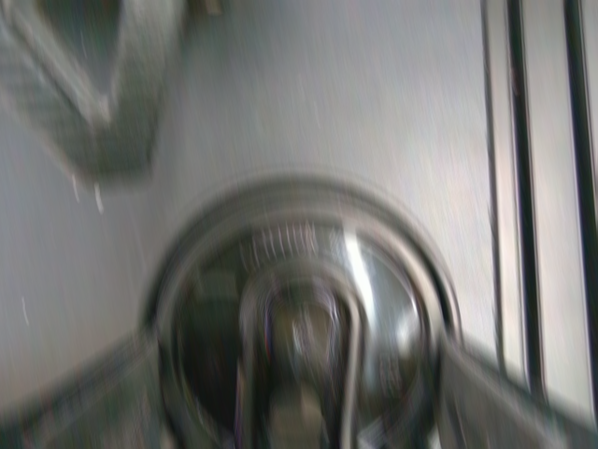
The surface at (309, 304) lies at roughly 0.090 m from the camera.
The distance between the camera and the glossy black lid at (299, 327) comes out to 0.090 m.
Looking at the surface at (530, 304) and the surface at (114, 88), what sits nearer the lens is the surface at (114, 88).
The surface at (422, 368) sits 0.078 m from the camera.
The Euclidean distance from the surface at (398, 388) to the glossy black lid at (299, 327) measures 0.027 m.
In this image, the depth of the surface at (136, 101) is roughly 0.074 m.
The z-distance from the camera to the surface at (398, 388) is 0.086 m.
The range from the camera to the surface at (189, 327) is 0.090 m.
